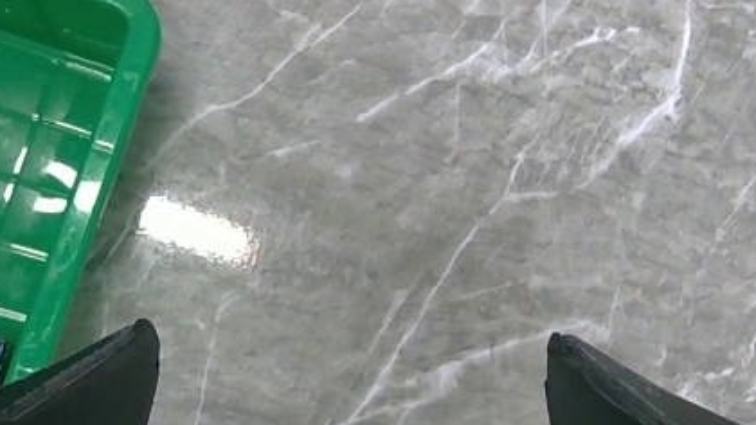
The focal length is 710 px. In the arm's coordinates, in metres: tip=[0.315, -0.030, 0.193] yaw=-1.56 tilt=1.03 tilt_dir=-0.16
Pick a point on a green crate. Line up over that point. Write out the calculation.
Green crate: pixel (9, 54)
Spot straight below the gripper: (260, 347)
Error right in the picture ≈ -0.113 m
Error up in the picture ≈ 0.124 m
Picture right, in the arm's axes = (cos(yaw), sin(yaw)) = (cos(-1.56), sin(-1.56)) = (0.011, -1.000)
Picture up, in the arm's axes = (-sin(yaw), cos(yaw)) = (1.000, 0.011)
Move = error right × picture right + error up × picture up = -0.113 × (0.011, -1.000) + 0.124 × (1.000, 0.011) = (0.123, 0.114) m
New position = tip + move = (0.315, -0.030) + (0.123, 0.114) = (0.438, 0.084) m
Length of the move = √(0.123² + 0.114²) = 0.168 m
Lined up already (within 0.02 m)? 0.168 ≥ 0.02, so no
